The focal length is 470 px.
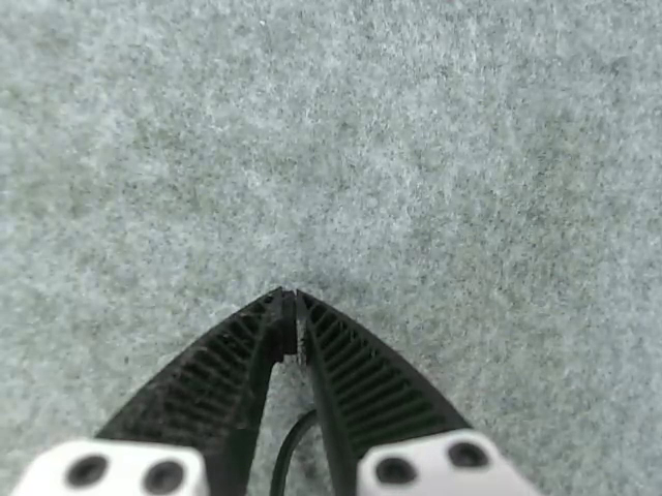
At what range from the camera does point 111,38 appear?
13.9cm

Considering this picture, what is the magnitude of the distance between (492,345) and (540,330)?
0.016 meters

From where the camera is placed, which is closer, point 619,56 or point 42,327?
point 42,327

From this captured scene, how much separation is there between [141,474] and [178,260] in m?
0.074

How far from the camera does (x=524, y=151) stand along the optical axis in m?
0.149

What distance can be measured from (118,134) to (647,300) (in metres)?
0.172

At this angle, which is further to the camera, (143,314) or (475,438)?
(143,314)

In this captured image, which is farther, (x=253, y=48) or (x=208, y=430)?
(x=253, y=48)

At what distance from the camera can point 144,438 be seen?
82 millimetres

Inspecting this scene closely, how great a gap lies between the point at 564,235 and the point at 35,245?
0.157m

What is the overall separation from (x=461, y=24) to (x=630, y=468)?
5.92 inches

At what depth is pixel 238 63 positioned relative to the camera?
0.142 m

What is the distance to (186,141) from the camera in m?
0.140

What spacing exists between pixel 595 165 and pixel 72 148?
16.0 cm

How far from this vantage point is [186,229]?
13.8 centimetres

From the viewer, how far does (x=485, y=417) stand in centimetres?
14.3

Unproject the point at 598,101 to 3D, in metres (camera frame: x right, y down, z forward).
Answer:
(0.088, -0.045, 0.152)

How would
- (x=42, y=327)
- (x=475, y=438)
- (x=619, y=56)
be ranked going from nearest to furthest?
(x=475, y=438) < (x=42, y=327) < (x=619, y=56)

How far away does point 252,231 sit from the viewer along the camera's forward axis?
140 mm

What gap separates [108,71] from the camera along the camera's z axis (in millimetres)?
139

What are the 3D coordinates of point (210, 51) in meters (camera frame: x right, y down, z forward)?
(-0.034, -0.058, 0.142)

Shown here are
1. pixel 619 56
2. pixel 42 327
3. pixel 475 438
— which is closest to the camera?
pixel 475 438

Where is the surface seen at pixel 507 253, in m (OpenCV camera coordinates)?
(0.057, 0.004, 0.147)
